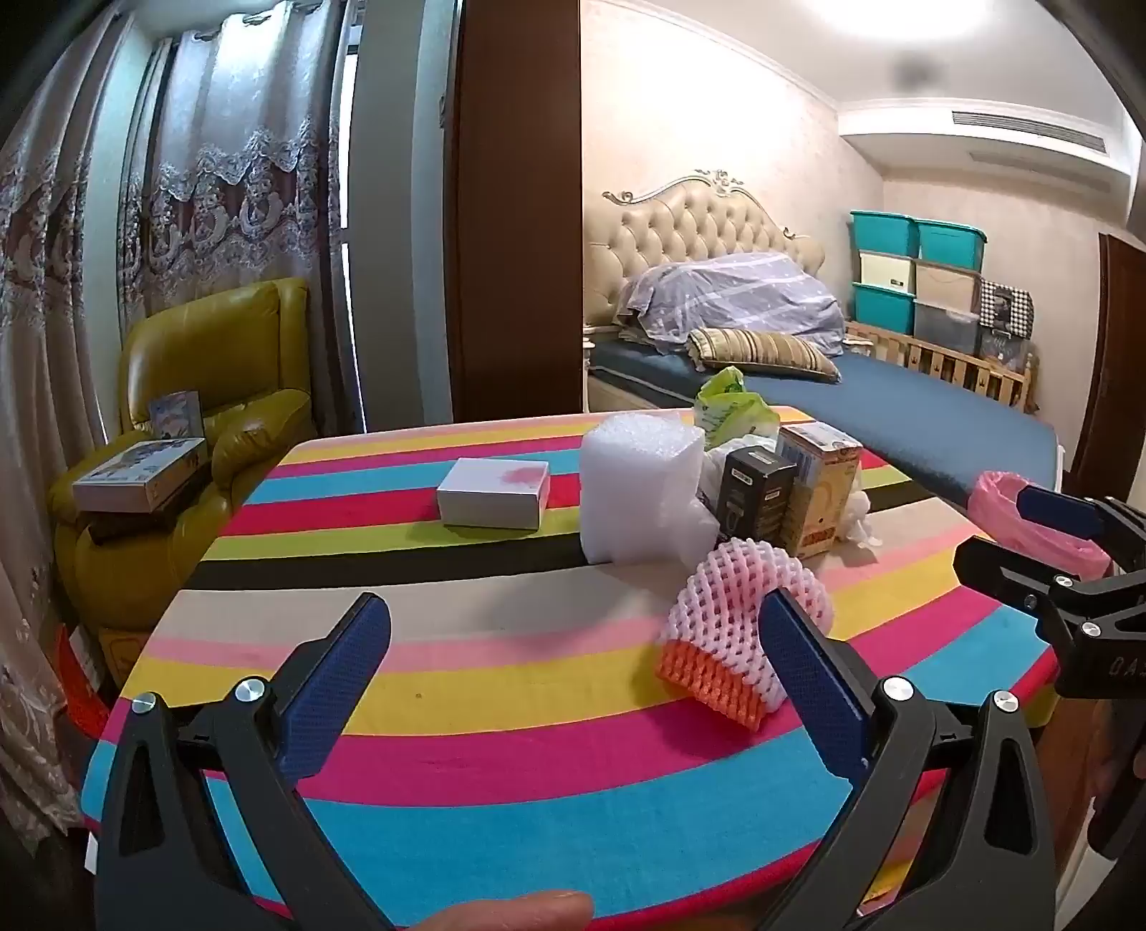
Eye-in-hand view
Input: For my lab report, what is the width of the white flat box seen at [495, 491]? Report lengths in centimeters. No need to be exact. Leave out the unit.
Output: 10
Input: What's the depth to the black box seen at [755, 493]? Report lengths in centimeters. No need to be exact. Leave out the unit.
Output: 29
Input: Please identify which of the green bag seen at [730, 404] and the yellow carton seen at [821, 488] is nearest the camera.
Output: yellow carton
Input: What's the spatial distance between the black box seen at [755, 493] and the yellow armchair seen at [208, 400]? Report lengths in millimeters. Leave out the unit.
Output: 1639
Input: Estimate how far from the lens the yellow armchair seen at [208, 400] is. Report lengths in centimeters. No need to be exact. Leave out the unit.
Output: 112
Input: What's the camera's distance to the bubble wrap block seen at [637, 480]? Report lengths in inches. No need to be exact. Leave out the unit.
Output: 11
